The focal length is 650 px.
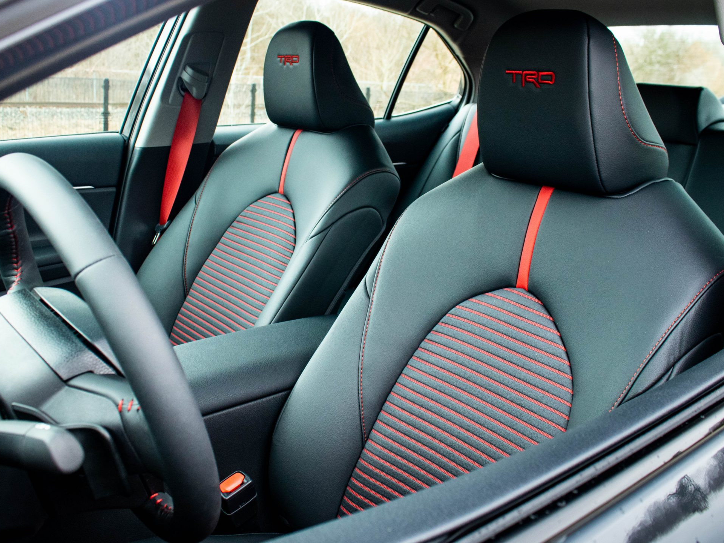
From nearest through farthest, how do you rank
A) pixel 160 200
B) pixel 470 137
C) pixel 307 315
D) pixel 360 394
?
pixel 360 394 < pixel 307 315 < pixel 160 200 < pixel 470 137

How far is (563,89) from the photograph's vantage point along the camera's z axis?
3.57ft

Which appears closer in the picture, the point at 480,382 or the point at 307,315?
the point at 480,382

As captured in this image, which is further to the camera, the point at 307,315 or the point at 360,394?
the point at 307,315

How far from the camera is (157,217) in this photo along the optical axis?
2.29 m

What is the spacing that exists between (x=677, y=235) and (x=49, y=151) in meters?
1.77

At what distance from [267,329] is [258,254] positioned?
1.32 ft

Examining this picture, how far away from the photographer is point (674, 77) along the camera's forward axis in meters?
2.69

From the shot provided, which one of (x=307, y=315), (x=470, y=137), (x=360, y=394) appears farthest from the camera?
(x=470, y=137)

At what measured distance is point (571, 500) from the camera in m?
0.56

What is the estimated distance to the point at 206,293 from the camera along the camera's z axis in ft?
6.13

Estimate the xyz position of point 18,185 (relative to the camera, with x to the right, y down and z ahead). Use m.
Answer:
(-0.37, -0.09, 0.69)

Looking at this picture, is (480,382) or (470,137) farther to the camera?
(470,137)

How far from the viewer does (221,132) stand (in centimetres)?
249

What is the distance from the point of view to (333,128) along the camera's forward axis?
1915 mm

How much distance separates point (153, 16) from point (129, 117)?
6.09 feet

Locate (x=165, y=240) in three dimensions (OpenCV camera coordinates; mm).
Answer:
(-606, -95, 1992)

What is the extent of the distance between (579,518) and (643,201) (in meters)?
0.68

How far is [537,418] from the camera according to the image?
3.44ft

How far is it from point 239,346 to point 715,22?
215cm

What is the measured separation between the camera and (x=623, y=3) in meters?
2.29

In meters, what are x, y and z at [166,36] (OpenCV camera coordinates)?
(-0.68, -0.81, 2.23)

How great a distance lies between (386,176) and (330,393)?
2.76 ft
